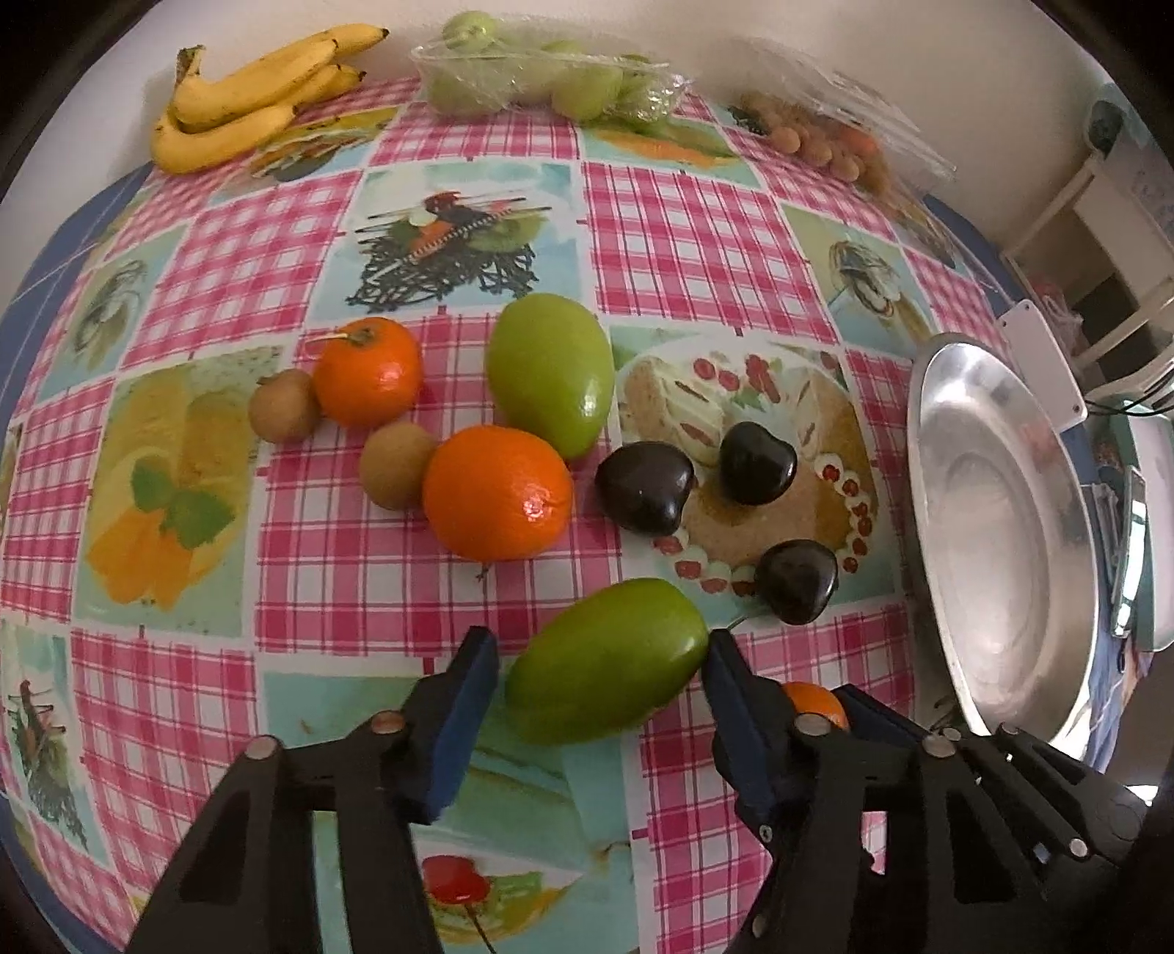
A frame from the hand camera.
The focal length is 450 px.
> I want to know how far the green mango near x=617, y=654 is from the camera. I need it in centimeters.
Its depth is about 10 centimeters.
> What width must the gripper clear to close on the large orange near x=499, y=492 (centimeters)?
Just about 4 centimeters.
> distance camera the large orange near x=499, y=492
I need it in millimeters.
The large orange near x=499, y=492 sits about 106 millimeters away.
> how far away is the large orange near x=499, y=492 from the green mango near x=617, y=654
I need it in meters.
Close to 0.05 meters.
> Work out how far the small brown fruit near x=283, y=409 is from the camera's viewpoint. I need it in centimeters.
Roughly 11 centimeters from the viewpoint.
